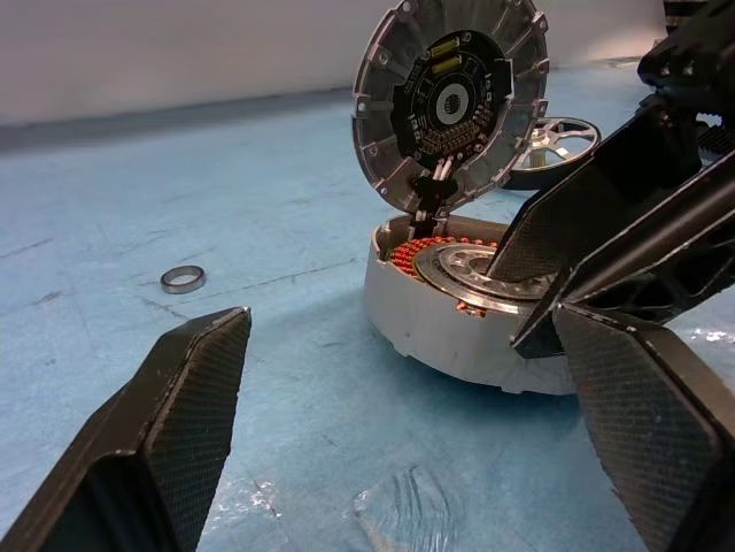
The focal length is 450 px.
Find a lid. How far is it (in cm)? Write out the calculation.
Position in the image: (450, 85)
Endpoints: (355, 108), (544, 108)
Size in pixels = 544 − 355 = 189 px
Real size ≈ 7.3 cm
Distance = focal length × real size ÷ size in pixels = 450 × 7.3 ÷ 189 = 17.4 cm
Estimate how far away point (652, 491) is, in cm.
6.9
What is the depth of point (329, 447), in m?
0.142
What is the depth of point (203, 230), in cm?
27.3
